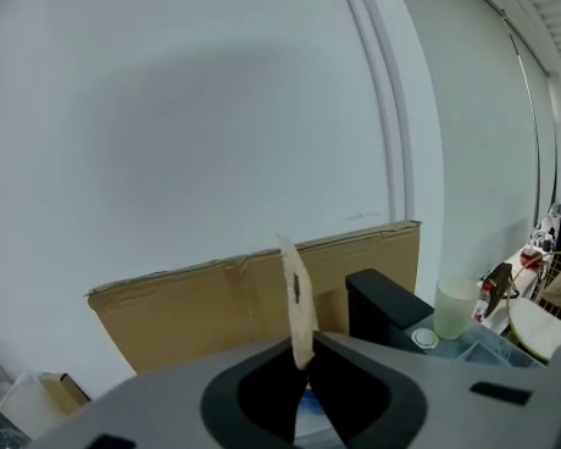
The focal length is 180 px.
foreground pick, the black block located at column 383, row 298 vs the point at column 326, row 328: the black block located at column 383, row 298
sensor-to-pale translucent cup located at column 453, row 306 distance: 0.195 m
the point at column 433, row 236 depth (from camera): 0.291 m
